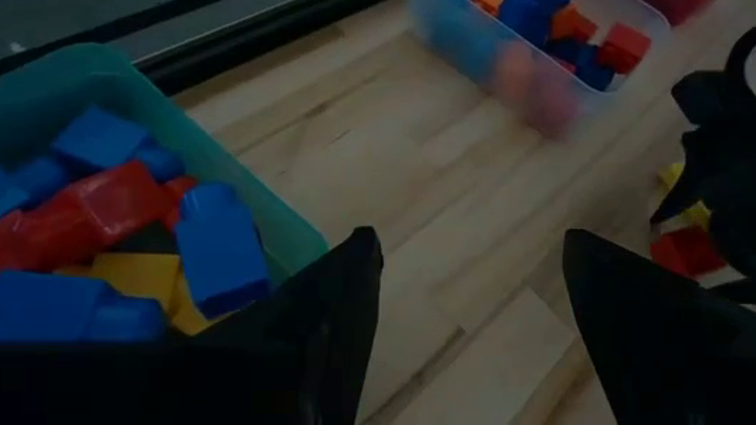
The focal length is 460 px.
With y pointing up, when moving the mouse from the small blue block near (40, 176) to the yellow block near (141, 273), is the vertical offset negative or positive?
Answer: Negative
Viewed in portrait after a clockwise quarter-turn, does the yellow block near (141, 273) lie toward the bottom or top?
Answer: Top
